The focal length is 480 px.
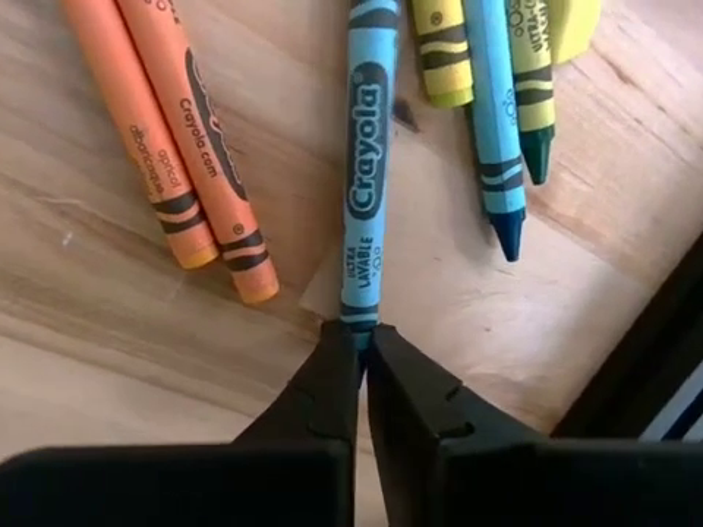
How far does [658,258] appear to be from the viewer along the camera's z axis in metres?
0.13

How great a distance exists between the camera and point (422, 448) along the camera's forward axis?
64mm

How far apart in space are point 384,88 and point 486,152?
27 millimetres

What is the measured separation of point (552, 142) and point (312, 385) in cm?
7.8

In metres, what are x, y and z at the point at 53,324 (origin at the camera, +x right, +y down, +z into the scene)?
(-0.062, 0.013, 0.095)

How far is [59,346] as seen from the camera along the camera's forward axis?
0.10 metres

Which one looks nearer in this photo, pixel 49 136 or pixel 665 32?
pixel 49 136

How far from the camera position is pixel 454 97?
0.10 metres

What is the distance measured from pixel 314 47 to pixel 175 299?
59mm

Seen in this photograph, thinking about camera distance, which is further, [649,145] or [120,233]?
[649,145]

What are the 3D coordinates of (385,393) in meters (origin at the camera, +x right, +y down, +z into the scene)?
(0.006, 0.022, 0.082)

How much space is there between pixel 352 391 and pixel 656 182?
0.318 feet

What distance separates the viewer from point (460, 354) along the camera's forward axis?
0.408 feet

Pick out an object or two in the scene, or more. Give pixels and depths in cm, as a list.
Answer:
- light blue crayon (361, 163): 9.1 cm

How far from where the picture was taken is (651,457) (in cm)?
3.6

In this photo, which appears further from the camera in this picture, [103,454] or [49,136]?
[49,136]

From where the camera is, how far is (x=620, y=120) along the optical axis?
11.2 cm

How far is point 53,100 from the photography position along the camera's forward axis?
8.2 centimetres
